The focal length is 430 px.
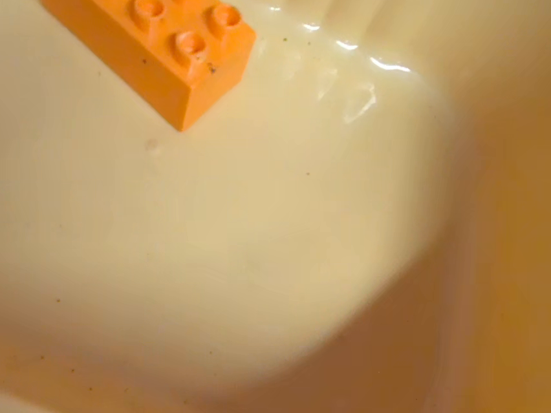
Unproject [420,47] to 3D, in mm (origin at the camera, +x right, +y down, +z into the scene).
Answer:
(49, -51, 177)

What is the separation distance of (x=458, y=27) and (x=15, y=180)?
150mm

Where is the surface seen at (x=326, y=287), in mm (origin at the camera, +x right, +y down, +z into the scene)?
(15, 24, 138)

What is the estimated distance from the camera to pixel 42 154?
123mm

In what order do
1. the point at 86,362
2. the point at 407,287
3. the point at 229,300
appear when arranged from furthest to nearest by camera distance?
the point at 407,287 → the point at 229,300 → the point at 86,362

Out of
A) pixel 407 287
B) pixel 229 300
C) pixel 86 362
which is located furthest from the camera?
pixel 407 287

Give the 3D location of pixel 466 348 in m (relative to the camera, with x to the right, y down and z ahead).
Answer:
(0.057, 0.041, 0.140)

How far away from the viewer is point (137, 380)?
10.7cm

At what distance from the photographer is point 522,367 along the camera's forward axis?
0.402 ft

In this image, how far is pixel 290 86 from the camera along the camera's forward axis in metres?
0.165

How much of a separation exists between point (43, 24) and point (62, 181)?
54 mm

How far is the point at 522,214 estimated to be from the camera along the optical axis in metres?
0.150

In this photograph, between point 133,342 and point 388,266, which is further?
point 388,266

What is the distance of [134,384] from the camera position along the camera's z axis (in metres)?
0.106

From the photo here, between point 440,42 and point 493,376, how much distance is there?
0.106 meters

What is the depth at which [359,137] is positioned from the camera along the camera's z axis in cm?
16.7

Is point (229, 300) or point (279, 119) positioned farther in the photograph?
point (279, 119)

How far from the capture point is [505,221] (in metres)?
0.155

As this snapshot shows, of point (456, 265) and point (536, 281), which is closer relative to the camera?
point (536, 281)

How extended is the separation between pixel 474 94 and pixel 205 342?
127 mm

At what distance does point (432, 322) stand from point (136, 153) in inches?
4.17

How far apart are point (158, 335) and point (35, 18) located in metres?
0.105

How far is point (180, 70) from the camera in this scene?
0.129 meters
